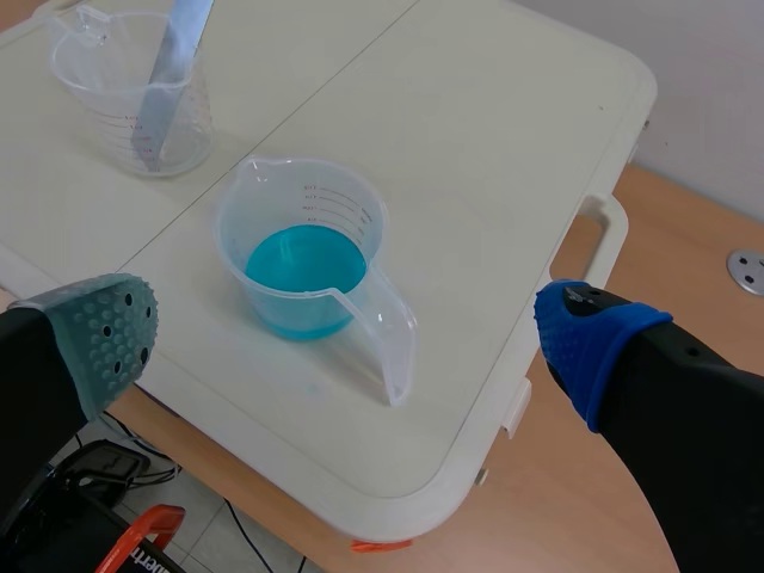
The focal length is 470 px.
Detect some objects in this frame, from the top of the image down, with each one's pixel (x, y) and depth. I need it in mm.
1. metal ruler: [188, 19], 306 mm
2. clear plastic measuring cup: [105, 61], 344 mm
3. clear plastic measuring cup: [264, 198], 296 mm
4. blue liquid: [302, 258], 326 mm

